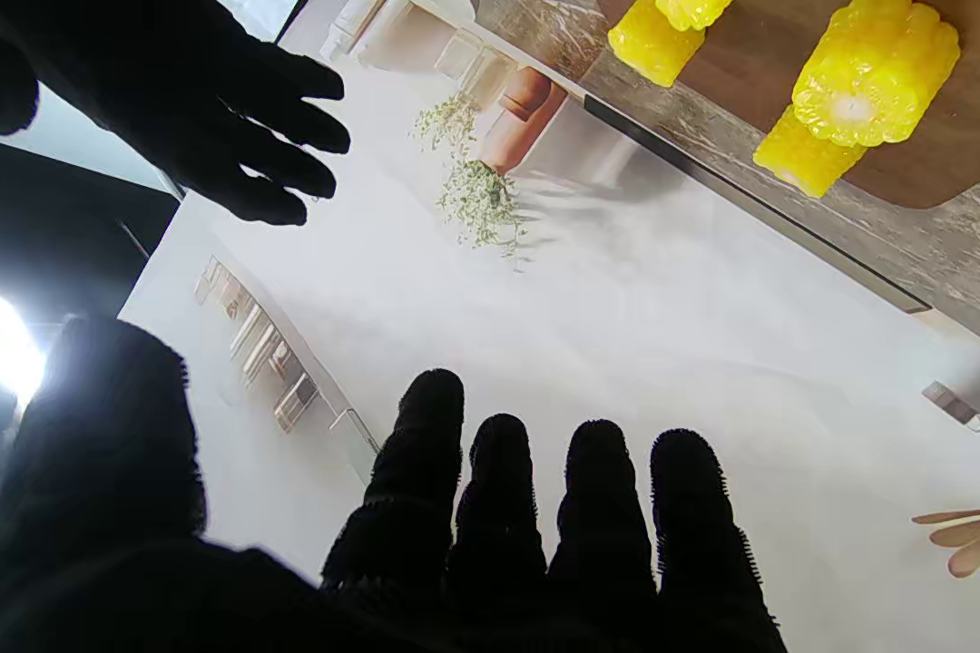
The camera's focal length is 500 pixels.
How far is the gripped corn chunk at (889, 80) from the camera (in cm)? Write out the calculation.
True span ~ 4.3 cm
Edges: (820, 41), (930, 103)
Span in the image = sqrt((930 - 820)**2 + (103 - 41)**2) = 126 px
Depth = focal length * true span / span in the image = 500 * 4.3 / 126 = 17.1 cm
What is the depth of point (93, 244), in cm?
272.3
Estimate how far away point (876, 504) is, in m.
0.53
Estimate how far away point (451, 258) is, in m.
0.84
